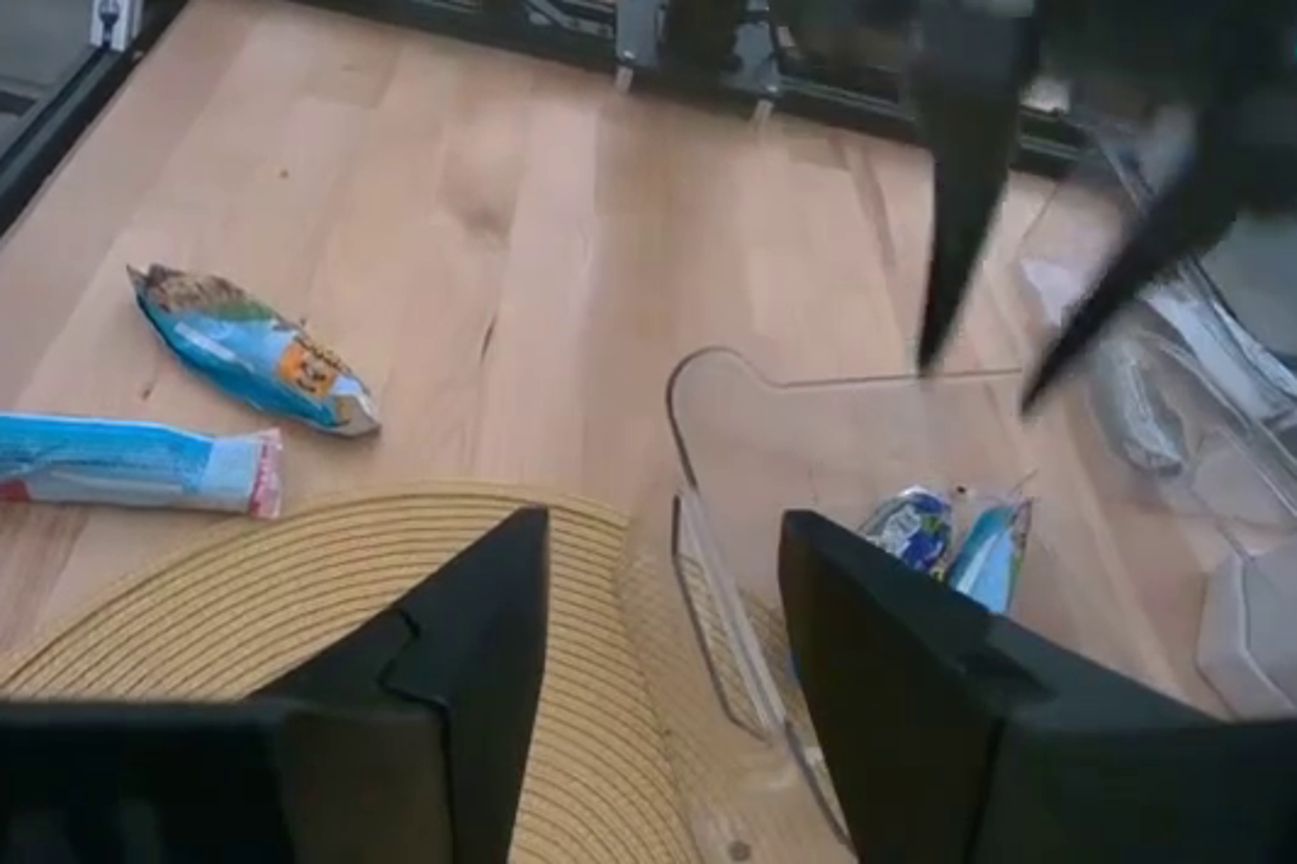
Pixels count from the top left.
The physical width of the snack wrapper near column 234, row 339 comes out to 3.9 centimetres.
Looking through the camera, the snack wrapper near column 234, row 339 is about 33.3 centimetres away.
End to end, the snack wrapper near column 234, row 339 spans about 12.6 centimetres.
